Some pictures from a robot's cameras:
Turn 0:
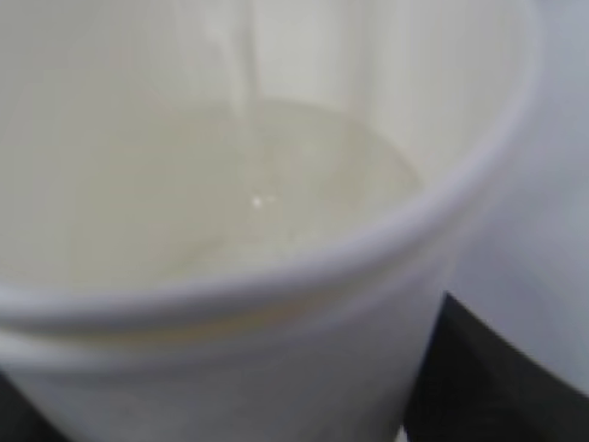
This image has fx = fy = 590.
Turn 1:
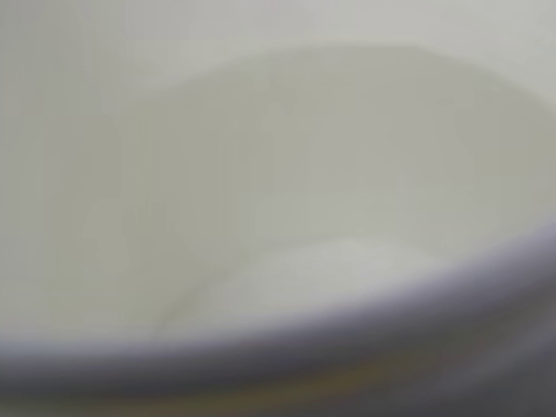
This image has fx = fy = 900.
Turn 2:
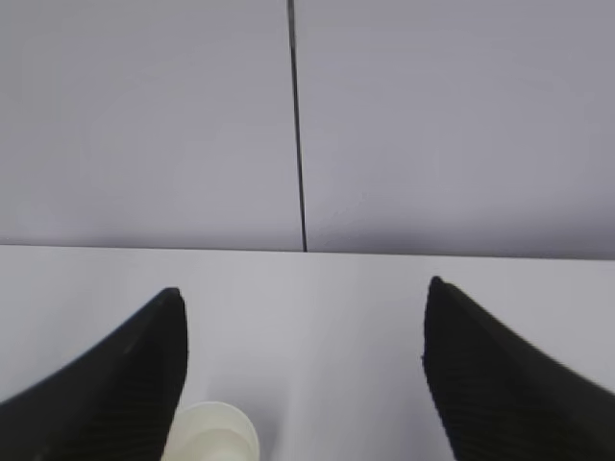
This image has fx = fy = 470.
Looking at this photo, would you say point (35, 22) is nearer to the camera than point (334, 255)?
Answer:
yep
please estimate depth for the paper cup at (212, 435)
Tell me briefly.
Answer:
Maybe 33.6 cm.
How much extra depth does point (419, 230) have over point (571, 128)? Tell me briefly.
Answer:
by 10.6 cm
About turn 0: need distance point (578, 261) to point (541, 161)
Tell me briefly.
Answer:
They're about 3.9 cm apart.
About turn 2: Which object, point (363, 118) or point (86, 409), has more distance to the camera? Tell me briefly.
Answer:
Point (363, 118) is further.
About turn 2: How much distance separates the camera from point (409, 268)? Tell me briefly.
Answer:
Its depth is about 49.6 cm.
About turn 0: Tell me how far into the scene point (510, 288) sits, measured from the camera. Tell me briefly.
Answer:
Maybe 18.1 cm.
